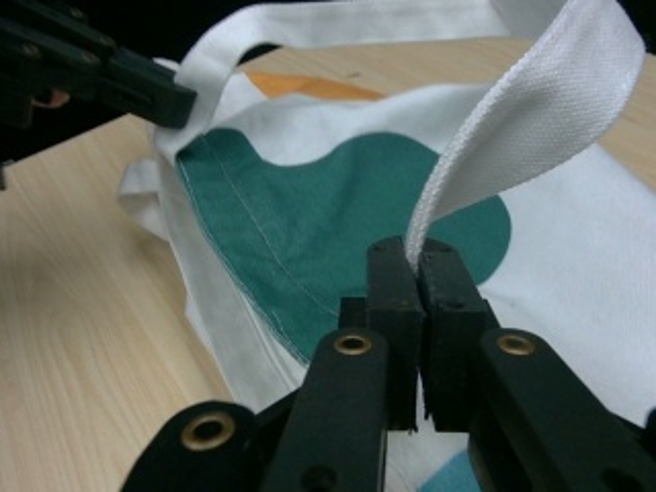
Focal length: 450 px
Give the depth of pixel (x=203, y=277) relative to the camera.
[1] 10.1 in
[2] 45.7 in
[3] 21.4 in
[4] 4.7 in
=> 1
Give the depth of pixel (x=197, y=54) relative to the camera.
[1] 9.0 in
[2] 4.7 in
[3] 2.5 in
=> 1
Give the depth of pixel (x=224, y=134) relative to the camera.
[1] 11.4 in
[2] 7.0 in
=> 1
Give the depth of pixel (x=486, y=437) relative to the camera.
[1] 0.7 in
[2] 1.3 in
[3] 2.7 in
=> 3
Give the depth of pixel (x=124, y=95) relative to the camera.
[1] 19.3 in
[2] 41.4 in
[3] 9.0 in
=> 3
